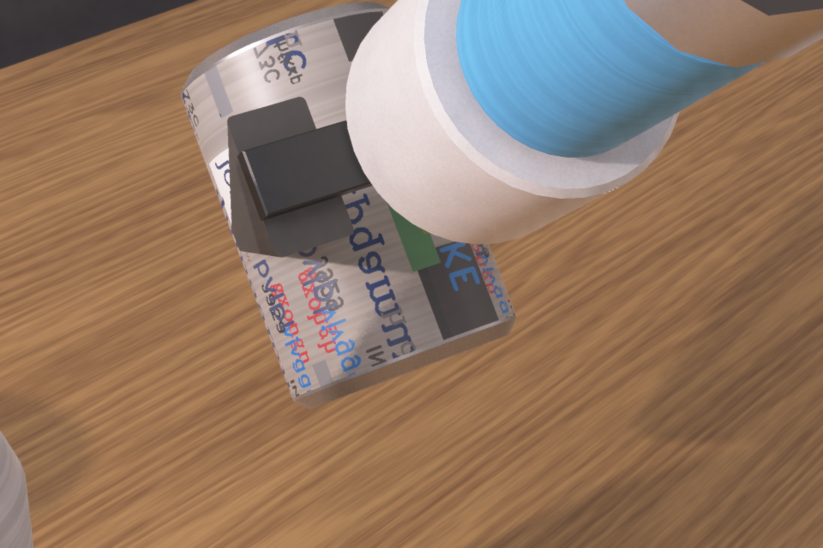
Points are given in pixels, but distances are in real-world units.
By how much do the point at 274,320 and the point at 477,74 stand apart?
16.0 centimetres

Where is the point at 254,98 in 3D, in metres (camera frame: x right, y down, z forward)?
(-0.046, -0.052, 0.461)

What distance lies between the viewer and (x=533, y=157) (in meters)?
0.346

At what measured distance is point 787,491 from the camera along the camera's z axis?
0.599 m

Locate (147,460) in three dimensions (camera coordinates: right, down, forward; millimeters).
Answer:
(-101, 71, 601)

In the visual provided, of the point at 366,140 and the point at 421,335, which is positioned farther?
the point at 421,335

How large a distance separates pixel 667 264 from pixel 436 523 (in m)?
0.222

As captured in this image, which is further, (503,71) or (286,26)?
(286,26)

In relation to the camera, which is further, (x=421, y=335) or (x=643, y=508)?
(x=643, y=508)

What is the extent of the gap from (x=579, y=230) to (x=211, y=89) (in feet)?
1.085

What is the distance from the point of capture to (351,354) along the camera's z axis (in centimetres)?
45.6

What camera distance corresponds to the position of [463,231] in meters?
0.382

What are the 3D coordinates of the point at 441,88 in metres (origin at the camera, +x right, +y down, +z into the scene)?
(0.007, -0.040, 0.341)

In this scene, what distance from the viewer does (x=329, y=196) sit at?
0.384 meters

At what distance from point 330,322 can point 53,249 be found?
0.311m

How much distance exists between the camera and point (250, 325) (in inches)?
26.91

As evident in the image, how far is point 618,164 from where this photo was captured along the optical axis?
35.3 centimetres

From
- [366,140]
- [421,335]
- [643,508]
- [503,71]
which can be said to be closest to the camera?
[503,71]

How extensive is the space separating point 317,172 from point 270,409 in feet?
0.860

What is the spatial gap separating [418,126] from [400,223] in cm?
11.0

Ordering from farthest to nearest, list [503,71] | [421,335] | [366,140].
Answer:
1. [421,335]
2. [366,140]
3. [503,71]

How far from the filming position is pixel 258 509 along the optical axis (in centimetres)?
57.9

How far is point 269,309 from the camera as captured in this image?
0.475 meters
